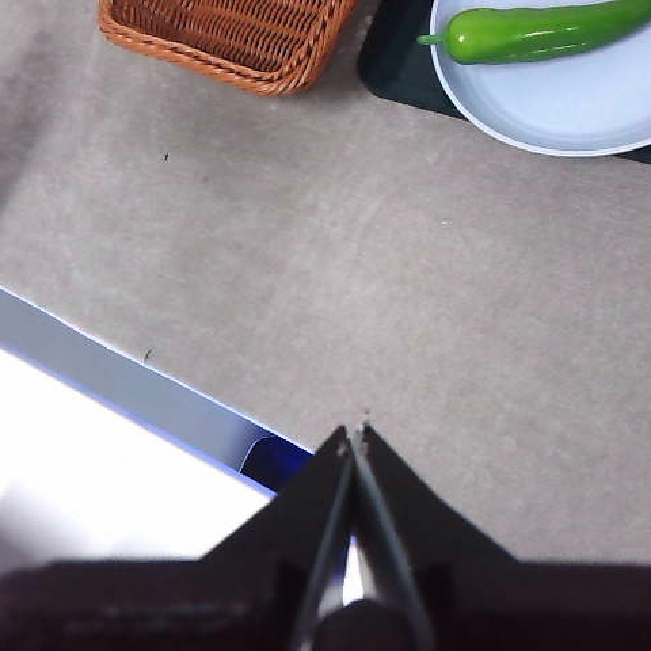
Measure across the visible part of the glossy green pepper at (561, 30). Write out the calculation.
Real size ~ 13.6 cm
Edges: (418, 40), (641, 26)
Size in pixels = sqrt((641 - 418)**2 + (40 - 26)**2) = 223 px
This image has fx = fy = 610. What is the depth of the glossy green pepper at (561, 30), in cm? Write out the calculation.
Distance = focal length * real size / size in pixels = 610 * 13.6 / 223 = 37.2 cm
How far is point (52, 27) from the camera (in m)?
0.553
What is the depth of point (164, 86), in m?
0.500
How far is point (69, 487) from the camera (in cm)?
45.5
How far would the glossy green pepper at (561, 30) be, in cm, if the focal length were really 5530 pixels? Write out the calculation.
Distance = focal length * real size / size in pixels = 5530 * 13.6 / 223 = 337.3 cm
